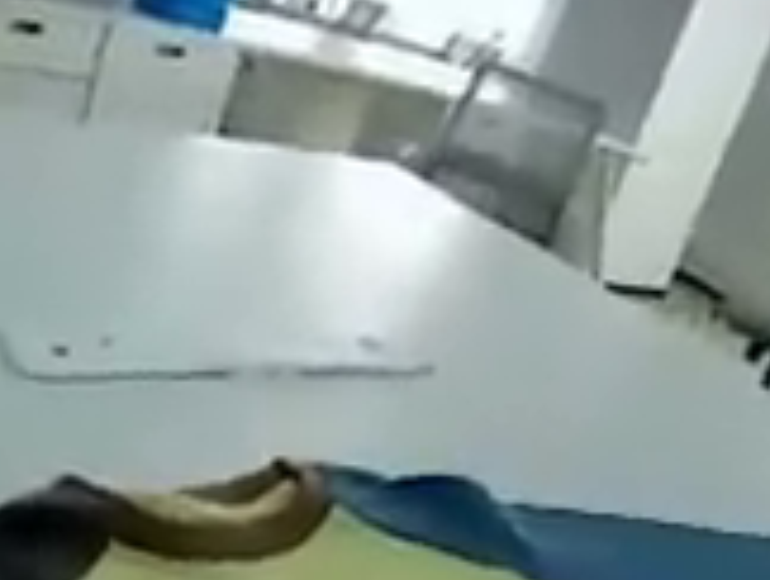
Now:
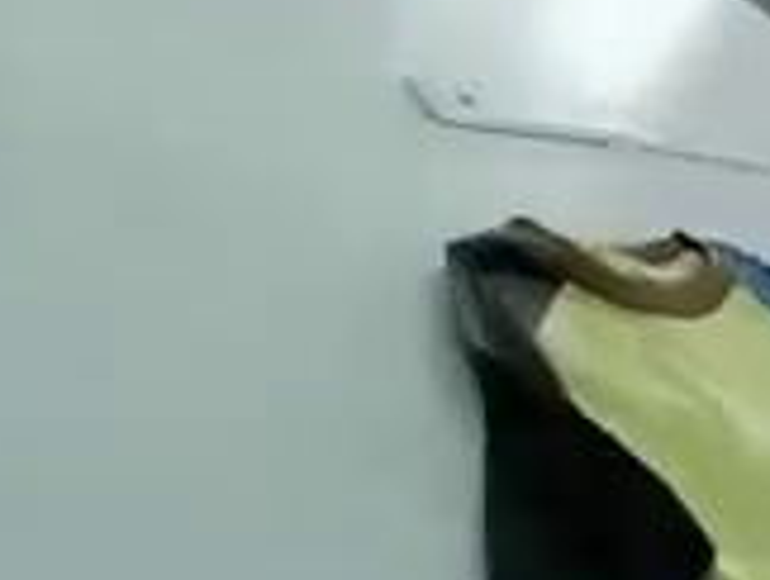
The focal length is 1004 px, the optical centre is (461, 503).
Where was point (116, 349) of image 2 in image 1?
out of view
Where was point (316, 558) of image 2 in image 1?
out of view
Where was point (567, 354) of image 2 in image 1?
out of view
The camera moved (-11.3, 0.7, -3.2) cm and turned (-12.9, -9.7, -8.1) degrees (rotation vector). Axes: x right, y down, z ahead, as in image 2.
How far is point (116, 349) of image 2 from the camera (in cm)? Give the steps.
Match in image 1: out of view, so can't triangulate
Depth ≈ 30.8 cm
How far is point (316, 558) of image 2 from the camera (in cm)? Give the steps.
Match in image 1: out of view, so can't triangulate
Depth ≈ 28.1 cm
